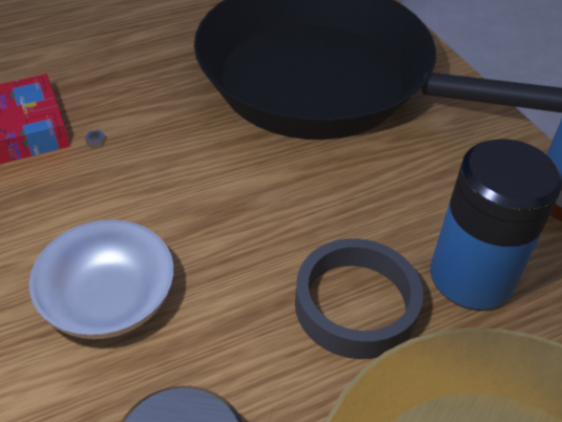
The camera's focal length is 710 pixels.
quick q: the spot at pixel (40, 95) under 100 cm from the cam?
Yes
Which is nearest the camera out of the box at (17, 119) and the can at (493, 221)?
Looks like the can.
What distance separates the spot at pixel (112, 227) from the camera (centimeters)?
Roughly 55.4 cm.
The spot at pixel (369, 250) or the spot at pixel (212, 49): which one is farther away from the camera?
Looks like the spot at pixel (212, 49).
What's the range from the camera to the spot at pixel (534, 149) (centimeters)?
The depth is 49.0 cm.
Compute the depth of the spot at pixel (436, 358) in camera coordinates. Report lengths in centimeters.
It's about 48.2 cm away.
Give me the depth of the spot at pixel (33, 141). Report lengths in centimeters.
I'd say 63.1 cm.
